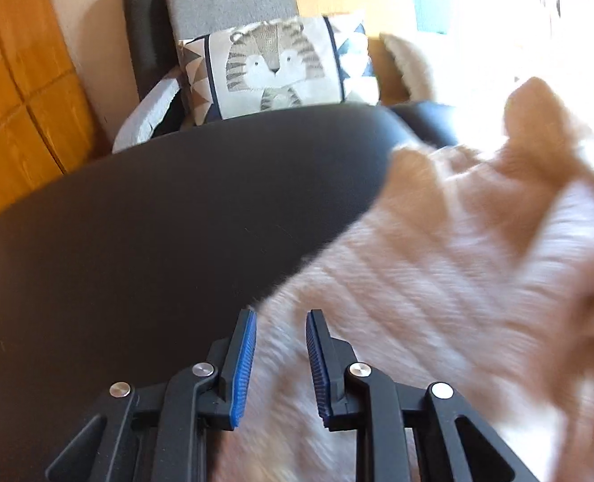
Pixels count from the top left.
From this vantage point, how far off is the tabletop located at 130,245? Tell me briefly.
About 0.250 meters.
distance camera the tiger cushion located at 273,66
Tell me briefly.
Its depth is about 0.611 meters.
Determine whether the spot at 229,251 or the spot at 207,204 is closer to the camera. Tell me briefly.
The spot at 229,251, I think.
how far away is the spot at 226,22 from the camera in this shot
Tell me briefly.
Approximately 0.611 meters.
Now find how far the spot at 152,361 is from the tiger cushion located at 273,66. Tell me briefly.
Just about 0.701 meters.
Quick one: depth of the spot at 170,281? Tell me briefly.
0.218 meters, roughly.
